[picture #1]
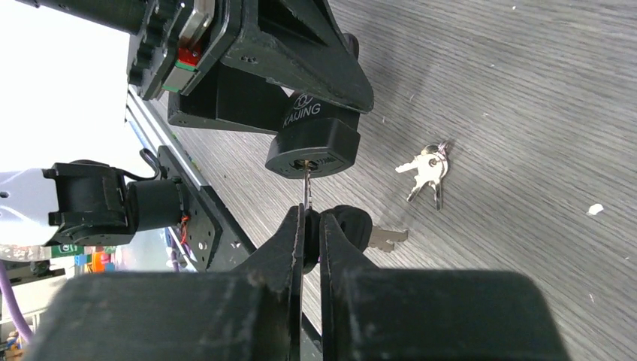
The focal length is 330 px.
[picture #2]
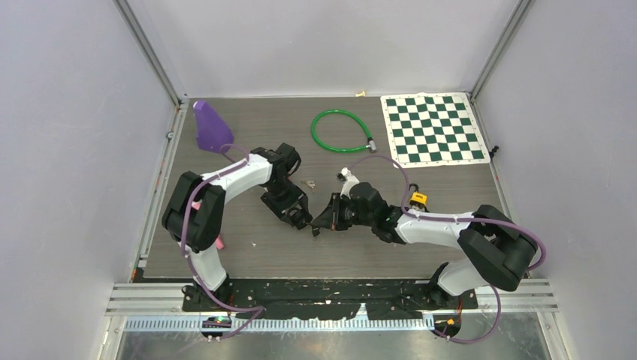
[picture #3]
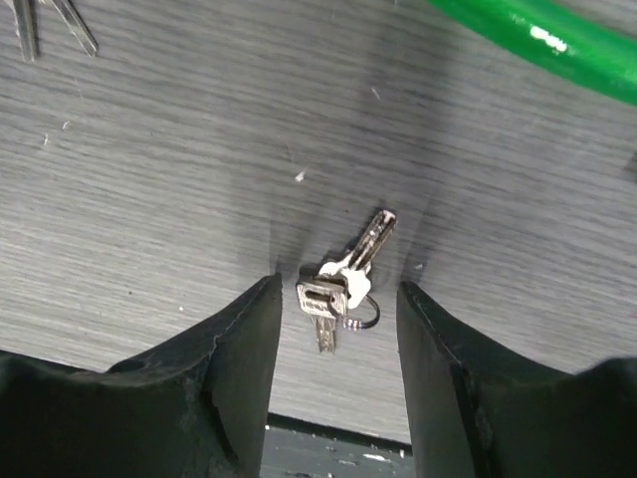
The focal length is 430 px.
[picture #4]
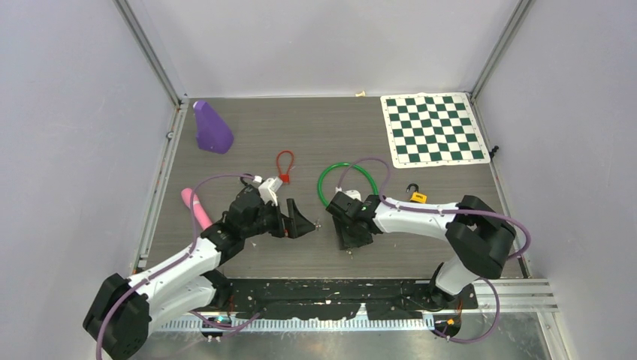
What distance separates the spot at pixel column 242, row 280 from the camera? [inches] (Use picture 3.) About 6.2 inches from the camera.
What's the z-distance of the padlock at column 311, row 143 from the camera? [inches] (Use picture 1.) Somewhere near 5.9 inches.
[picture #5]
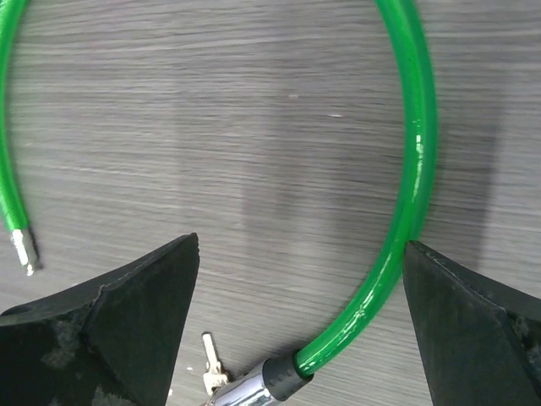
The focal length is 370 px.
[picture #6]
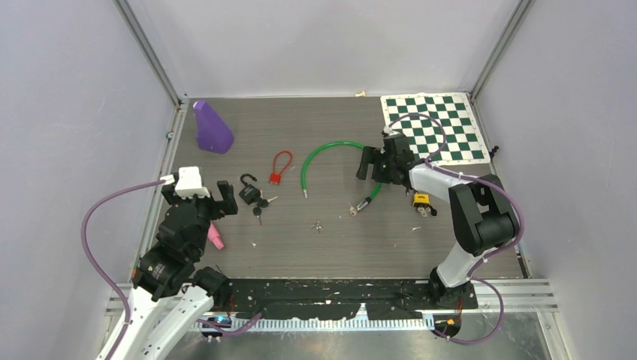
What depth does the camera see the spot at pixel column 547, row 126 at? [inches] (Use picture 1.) The spot at pixel column 547, row 126 sits about 5.7 inches away.
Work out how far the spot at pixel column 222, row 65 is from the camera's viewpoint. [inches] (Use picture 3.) Roughly 4.5 inches from the viewpoint.
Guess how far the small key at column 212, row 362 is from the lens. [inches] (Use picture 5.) 8.7 inches, roughly.
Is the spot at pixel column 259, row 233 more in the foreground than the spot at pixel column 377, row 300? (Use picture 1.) No.
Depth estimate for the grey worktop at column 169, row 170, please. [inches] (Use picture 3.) Somewhere near 5.3 inches.
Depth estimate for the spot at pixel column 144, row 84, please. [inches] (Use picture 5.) Its depth is about 7.9 inches.
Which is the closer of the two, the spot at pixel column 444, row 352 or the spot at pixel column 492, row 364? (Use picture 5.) The spot at pixel column 492, row 364 is the nearer one.
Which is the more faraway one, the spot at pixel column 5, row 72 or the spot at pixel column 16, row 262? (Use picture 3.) the spot at pixel column 16, row 262
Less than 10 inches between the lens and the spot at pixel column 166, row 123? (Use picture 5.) Yes.
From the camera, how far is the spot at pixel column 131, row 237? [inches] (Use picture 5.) Depth: 9.0 inches.
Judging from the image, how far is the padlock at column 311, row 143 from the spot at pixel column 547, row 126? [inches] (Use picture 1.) roughly 4.2 inches
